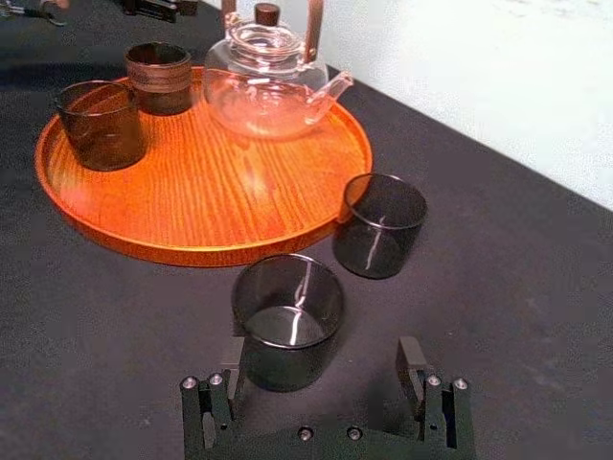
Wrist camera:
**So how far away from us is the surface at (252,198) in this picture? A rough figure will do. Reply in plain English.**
Roughly 35 centimeters.

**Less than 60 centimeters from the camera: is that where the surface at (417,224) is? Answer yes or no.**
yes

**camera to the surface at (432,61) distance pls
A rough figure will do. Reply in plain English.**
49 centimeters.

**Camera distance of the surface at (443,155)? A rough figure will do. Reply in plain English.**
It's about 45 centimeters away.

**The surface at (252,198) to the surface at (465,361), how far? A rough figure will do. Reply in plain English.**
roughly 22 centimeters

